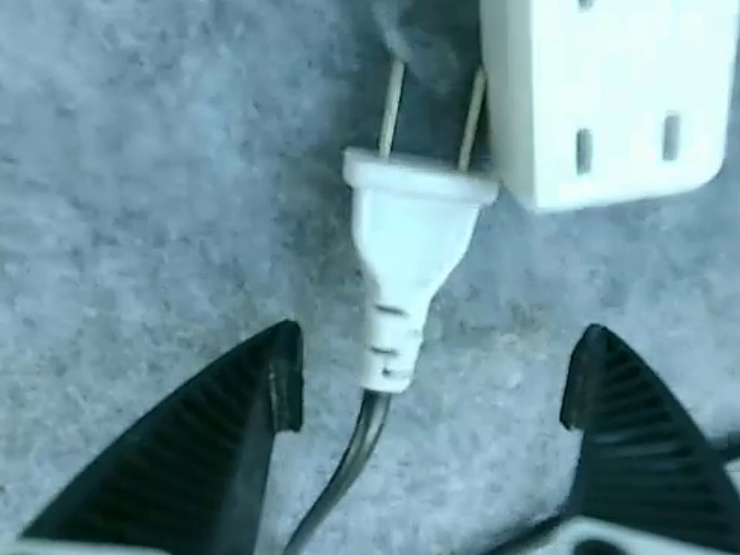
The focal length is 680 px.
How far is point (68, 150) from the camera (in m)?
0.111
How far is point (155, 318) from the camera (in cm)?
12.5
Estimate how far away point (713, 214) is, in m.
0.117
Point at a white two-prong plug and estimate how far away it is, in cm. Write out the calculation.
Pixel: (418, 207)
Opposite edges: (353, 230), (476, 220)
Span in the image = √((476 − 353)² + (230 − 220)²) = 123 px
Actual span ≈ 2.0 cm
Distance = focal length × actual span ÷ span in the image = 680 × 2.0 ÷ 123 = 11.1 cm
